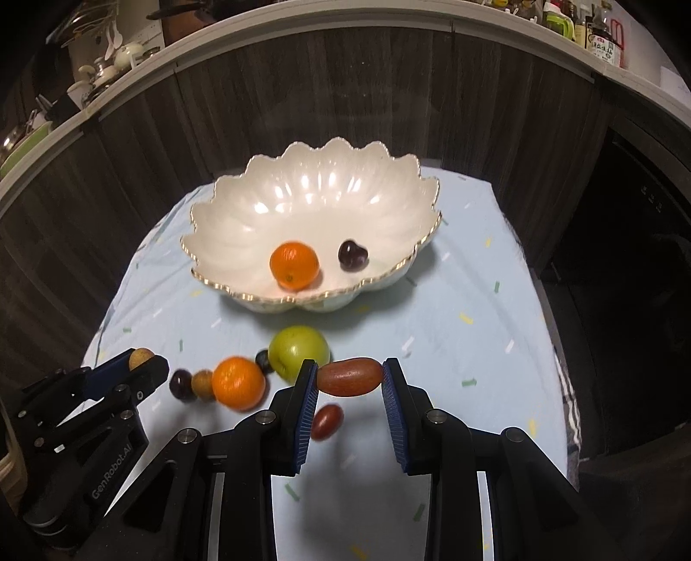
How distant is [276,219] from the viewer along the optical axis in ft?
1.122

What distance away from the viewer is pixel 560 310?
2.000 feet

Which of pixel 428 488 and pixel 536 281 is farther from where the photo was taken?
pixel 536 281

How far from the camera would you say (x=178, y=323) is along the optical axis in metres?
0.256

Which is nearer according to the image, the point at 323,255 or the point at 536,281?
the point at 323,255

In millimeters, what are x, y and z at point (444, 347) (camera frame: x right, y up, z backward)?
(83, -44, -220)

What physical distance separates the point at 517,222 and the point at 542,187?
13.5 cm

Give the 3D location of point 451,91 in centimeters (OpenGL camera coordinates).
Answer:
(20.3, 41.1, -38.7)

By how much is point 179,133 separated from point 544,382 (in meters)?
0.836

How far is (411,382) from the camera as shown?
20.5 cm

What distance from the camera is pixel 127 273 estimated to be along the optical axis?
0.301 meters

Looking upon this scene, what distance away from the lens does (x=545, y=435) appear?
0.511 feet

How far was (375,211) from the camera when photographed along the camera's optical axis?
328 millimetres

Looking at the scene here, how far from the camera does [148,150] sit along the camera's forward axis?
50.2 cm

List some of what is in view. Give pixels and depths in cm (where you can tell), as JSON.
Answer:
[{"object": "pale blue cloth", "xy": [475, 327], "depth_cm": 22.7}, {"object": "oblong red-brown fruit", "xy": [350, 376], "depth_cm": 11.3}, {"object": "dark plum-coloured fruit", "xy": [352, 255], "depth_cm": 26.1}, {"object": "white scalloped bowl", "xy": [302, 190], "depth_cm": 35.8}, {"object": "pale ledge", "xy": [388, 21]}]

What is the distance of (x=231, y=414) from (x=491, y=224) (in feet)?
1.179

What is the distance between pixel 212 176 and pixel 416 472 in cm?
75.8

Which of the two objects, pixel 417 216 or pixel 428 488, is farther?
pixel 417 216
